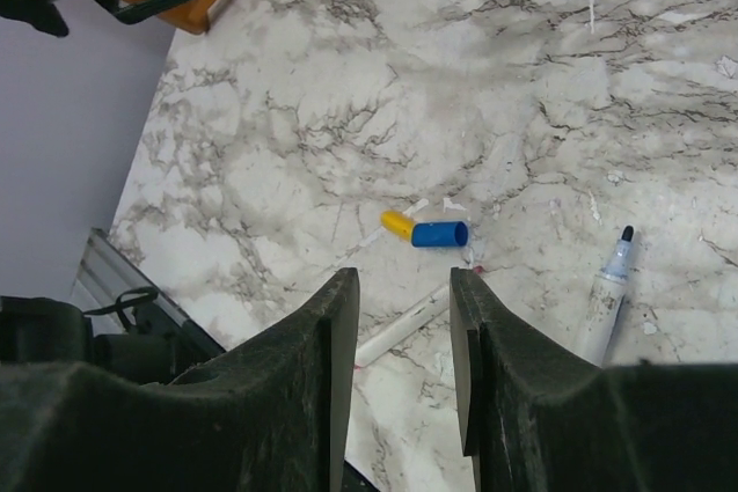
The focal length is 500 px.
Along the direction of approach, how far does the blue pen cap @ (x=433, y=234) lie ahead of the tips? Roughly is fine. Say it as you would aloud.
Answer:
Ten centimetres
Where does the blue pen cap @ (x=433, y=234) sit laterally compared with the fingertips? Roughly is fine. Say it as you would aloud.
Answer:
Right by one centimetre
